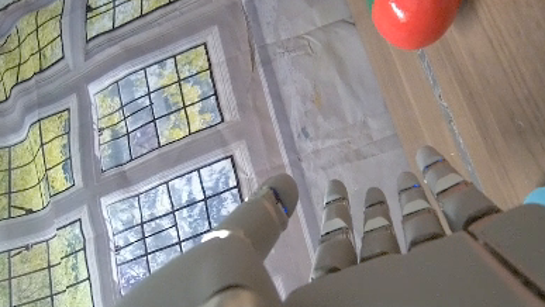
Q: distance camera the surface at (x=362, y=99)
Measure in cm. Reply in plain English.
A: Around 56.5 cm.
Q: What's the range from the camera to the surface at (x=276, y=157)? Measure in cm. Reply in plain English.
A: It's 57.8 cm away.
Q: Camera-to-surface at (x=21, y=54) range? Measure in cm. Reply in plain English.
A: About 88.8 cm.
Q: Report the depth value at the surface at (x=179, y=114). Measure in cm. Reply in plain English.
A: It's 66.0 cm away.
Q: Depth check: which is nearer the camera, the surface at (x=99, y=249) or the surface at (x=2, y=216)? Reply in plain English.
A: The surface at (x=99, y=249), by the look of it.
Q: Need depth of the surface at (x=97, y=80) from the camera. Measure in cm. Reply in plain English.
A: Roughly 75.8 cm from the viewpoint.
